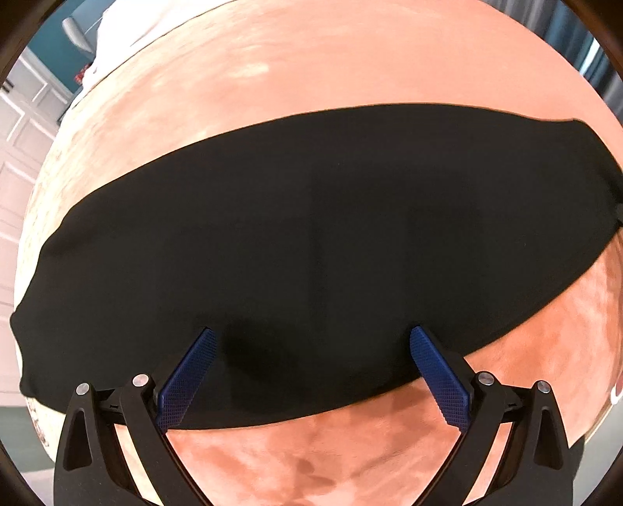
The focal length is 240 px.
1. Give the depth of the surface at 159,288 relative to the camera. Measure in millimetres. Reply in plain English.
Along the camera's viewing axis, the surface at 159,288 is 129 millimeters out.
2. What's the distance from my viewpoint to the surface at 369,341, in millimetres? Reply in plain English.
Relative to the camera, the surface at 369,341 sits at a depth of 115 millimeters.
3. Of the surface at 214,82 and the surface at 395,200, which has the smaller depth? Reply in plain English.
Checking the surface at 214,82 against the surface at 395,200, the one with less depth is the surface at 395,200.
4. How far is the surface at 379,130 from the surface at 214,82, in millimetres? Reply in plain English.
A string stretched from the surface at 379,130 to the surface at 214,82 would measure 195 millimeters.
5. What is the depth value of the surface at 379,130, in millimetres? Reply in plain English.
The depth of the surface at 379,130 is 143 millimeters.
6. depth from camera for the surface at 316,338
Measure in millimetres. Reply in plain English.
Along the camera's viewing axis, the surface at 316,338 is 117 millimeters out.
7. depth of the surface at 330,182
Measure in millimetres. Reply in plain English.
The camera sees the surface at 330,182 at a depth of 133 millimeters.
